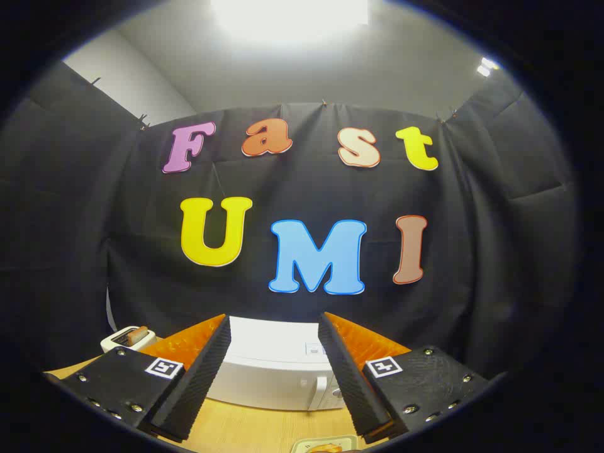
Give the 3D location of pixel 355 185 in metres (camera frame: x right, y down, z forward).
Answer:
(0.201, -0.176, 0.739)

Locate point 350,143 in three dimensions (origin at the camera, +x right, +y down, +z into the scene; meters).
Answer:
(0.212, -0.398, 0.784)

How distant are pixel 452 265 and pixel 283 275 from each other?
2.305 ft

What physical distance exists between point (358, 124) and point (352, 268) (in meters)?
0.717

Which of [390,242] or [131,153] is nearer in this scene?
[390,242]

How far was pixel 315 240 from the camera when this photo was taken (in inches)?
27.49

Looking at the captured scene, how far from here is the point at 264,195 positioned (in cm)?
74.2

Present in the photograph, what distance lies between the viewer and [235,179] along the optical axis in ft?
2.505

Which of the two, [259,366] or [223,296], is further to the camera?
[223,296]

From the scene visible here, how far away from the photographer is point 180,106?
1541 mm

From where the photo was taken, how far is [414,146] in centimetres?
77.8

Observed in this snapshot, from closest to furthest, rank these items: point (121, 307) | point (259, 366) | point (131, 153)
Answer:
point (259, 366) < point (121, 307) < point (131, 153)

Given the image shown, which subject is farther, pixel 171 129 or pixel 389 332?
pixel 171 129

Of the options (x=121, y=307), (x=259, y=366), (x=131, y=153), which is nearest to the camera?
(x=259, y=366)

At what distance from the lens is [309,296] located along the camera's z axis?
66.7 centimetres

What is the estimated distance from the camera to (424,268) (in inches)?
26.99

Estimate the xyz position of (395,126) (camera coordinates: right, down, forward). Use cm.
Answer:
(46.3, -54.6, 80.7)

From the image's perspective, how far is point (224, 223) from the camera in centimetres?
72.1

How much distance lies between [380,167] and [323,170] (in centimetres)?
24.0

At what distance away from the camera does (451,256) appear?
0.686m

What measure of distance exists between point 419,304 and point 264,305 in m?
0.603

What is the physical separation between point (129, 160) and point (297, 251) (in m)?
1.063

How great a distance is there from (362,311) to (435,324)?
1.236 ft
